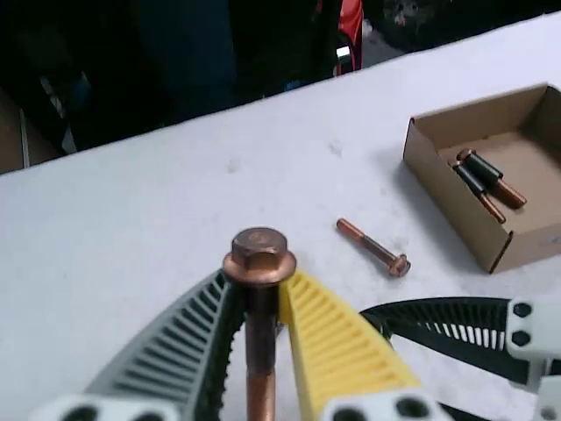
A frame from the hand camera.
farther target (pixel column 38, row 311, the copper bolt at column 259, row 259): pixel column 38, row 311
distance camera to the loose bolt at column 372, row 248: 331 millimeters
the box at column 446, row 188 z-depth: 344 millimeters
